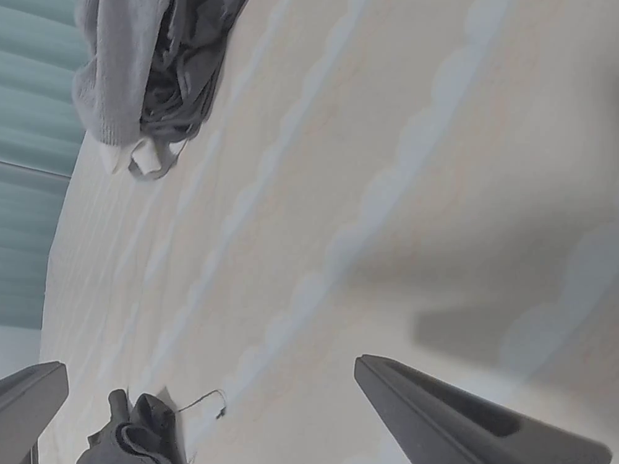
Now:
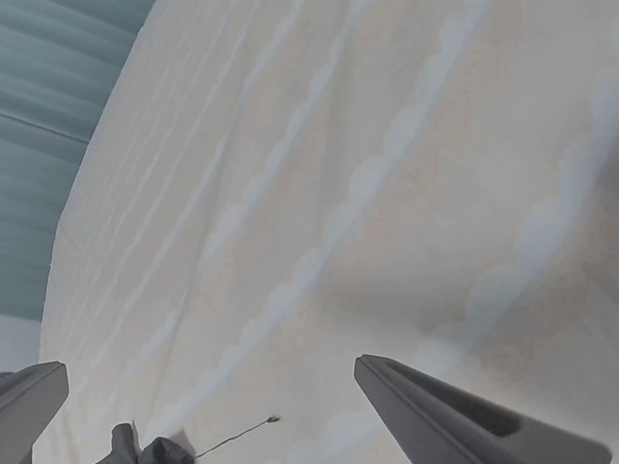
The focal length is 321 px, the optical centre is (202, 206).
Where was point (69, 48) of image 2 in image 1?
[44, 95]
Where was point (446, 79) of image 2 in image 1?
[156, 365]
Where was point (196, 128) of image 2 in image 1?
[102, 276]
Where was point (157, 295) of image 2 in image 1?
[86, 381]
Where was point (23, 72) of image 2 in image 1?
[4, 119]
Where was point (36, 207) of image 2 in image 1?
[30, 234]
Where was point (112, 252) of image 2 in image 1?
[71, 328]
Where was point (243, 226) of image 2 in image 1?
[108, 372]
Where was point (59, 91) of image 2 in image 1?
[39, 134]
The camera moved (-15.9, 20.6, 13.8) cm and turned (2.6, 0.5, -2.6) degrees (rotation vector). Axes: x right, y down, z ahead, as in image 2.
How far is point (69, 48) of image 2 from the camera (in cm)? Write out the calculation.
Match in image 1: (44, 95)
Lens distortion: too large to triangulate
Estimated depth ≈ 130.2 cm
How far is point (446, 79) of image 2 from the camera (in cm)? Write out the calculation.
Match in image 1: (156, 365)
Lens distortion: too large to triangulate
Estimated depth ≈ 11.7 cm
